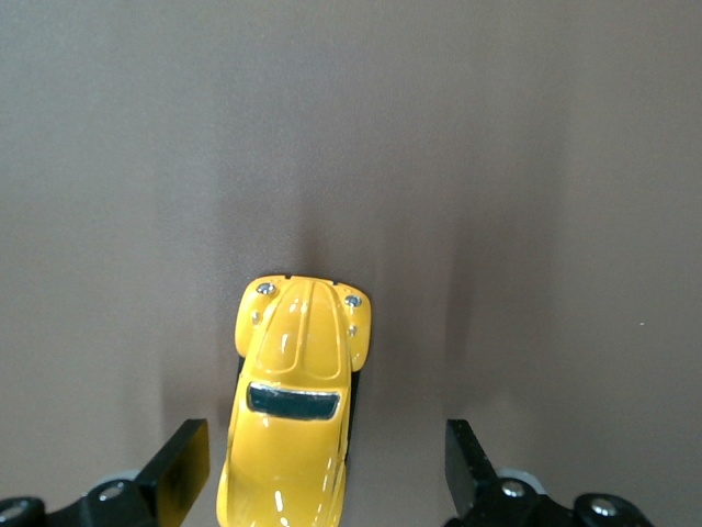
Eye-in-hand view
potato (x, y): not visible
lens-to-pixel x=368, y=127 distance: 16.2 centimetres
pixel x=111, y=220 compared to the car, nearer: the car
